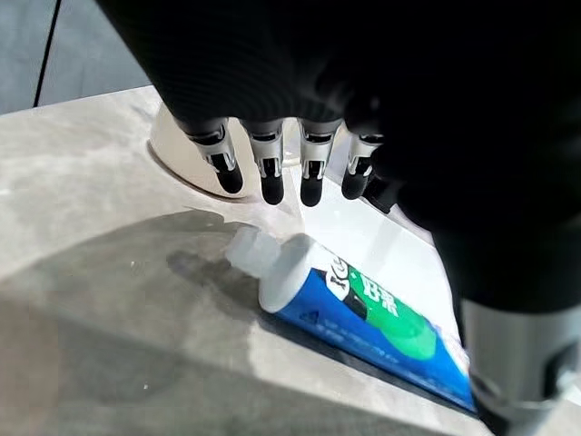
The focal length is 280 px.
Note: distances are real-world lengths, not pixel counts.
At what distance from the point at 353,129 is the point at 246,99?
0.106ft

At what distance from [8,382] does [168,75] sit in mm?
140

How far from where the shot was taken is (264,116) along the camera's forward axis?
0.090m

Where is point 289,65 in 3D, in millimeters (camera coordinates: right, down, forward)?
(-2, -41, 69)

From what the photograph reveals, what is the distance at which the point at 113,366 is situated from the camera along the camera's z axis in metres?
0.141

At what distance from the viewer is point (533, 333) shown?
0.063 meters

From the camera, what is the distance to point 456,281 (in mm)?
71

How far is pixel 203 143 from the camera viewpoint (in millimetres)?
130

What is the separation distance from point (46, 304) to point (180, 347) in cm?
6.9

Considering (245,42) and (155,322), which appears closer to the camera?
(245,42)

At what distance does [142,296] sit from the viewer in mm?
166

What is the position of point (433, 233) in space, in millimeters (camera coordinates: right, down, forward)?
(33, 0, 68)

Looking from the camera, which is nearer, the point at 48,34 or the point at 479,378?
the point at 479,378

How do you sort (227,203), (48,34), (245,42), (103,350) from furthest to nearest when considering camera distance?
(48,34), (227,203), (103,350), (245,42)

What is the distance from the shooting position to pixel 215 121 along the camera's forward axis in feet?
0.362

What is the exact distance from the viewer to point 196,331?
0.545 ft

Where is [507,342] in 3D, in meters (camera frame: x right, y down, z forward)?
(0.051, 0.026, 0.068)

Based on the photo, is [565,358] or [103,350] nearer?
[565,358]

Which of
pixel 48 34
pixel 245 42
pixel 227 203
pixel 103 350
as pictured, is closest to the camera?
pixel 245 42

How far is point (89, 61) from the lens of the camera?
48.3 cm

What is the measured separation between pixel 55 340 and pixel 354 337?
15.8cm

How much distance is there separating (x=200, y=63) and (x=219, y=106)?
0.052 ft
